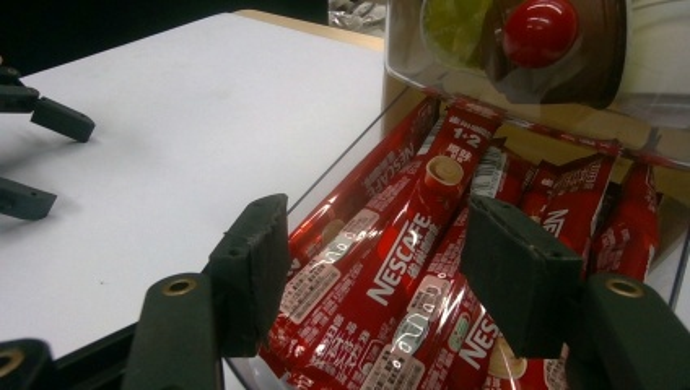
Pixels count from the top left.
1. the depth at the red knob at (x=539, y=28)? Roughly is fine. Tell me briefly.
9 cm or so.
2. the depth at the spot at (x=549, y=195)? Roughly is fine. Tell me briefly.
15 cm or so.
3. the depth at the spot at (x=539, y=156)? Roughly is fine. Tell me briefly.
17 cm or so.
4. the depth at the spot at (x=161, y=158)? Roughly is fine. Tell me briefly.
28 cm or so.
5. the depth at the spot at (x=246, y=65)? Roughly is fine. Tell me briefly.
40 cm or so.
